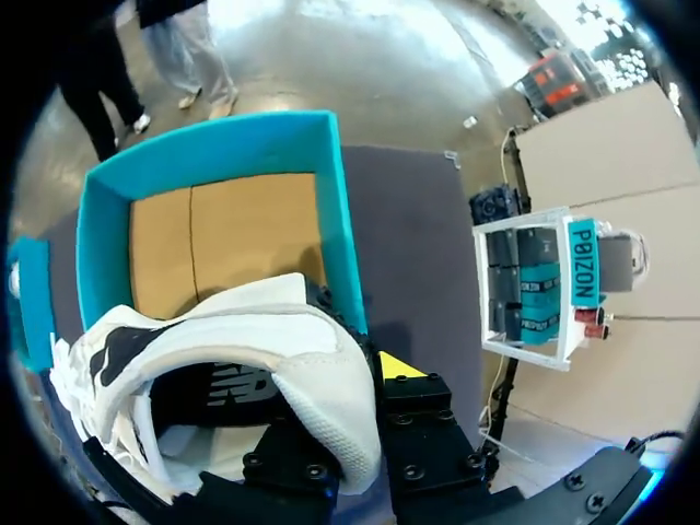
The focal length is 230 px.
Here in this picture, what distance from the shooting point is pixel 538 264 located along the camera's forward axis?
38.63 inches

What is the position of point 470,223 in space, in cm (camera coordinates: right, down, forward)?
(23.1, -10.0, 46.2)

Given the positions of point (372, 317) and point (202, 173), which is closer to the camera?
point (202, 173)

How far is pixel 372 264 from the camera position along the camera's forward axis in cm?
38.4

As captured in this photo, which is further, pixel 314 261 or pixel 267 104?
pixel 267 104

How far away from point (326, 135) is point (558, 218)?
1.099 meters

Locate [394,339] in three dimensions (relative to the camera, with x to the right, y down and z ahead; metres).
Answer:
(0.051, 0.124, 0.391)

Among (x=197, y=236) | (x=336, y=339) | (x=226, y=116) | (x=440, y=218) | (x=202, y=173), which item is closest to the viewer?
(x=336, y=339)

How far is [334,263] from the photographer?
0.928 ft

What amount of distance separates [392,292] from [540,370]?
5.562ft

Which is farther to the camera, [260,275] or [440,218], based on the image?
[440,218]

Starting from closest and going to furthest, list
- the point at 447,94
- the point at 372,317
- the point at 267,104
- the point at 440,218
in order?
the point at 372,317 < the point at 440,218 < the point at 267,104 < the point at 447,94

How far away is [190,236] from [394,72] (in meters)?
1.951

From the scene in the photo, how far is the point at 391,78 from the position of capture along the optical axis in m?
1.340

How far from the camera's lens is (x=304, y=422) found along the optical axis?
0.060 meters

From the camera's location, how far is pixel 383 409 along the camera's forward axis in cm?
7.5

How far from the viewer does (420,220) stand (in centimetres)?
41.8

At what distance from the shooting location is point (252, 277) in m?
0.312

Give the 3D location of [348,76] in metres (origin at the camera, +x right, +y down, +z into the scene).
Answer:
(-0.124, -1.393, 1.227)

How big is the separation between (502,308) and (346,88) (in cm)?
178.0

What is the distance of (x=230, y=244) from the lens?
0.302m

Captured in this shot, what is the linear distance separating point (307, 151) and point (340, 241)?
15.0cm

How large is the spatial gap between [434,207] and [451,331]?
0.252 m
